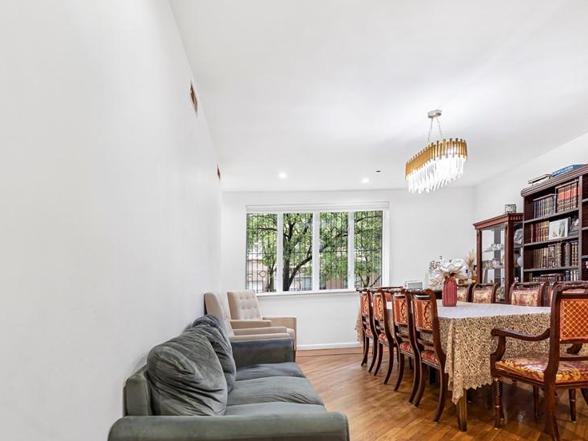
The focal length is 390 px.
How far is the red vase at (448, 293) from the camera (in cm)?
382.4
